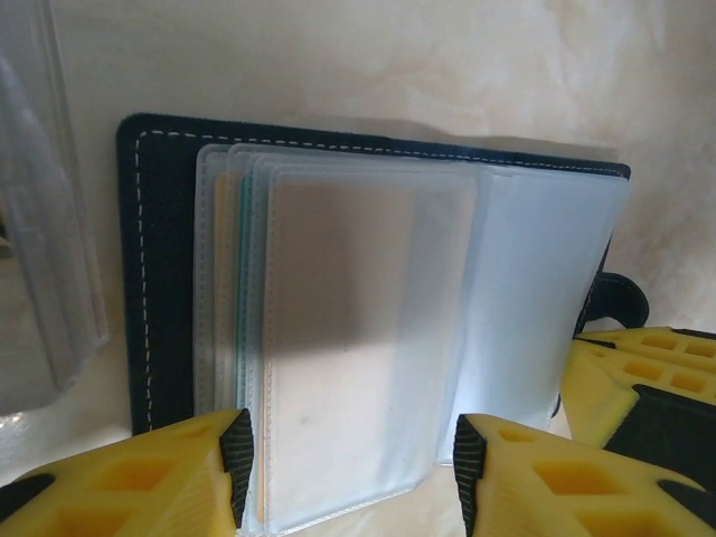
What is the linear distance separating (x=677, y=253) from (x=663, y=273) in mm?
11

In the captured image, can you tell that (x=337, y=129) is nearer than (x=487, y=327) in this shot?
Yes

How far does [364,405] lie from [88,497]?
6.9cm

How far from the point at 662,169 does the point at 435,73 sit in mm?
124

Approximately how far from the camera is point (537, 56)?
0.411 ft

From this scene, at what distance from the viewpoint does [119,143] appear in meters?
0.080

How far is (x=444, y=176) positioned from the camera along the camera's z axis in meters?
0.104

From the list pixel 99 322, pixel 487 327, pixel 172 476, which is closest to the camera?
pixel 172 476

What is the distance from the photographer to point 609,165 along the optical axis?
15.6 cm

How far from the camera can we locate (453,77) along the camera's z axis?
0.371 ft

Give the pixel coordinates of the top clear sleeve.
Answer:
[358, 336]

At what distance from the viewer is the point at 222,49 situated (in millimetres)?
85

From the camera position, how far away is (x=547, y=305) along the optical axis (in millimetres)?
145

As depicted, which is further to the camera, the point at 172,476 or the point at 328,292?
the point at 328,292

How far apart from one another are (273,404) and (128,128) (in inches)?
2.56

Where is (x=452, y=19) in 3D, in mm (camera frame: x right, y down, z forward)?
(25, -63, 108)

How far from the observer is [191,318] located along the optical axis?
9.3cm

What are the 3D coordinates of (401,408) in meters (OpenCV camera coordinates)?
(0.014, 0.038, 0.122)
